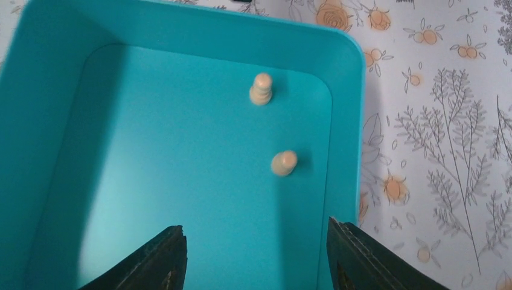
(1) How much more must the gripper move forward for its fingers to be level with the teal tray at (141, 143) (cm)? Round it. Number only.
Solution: 9
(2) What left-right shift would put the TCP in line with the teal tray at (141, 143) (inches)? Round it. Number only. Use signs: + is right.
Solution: -3
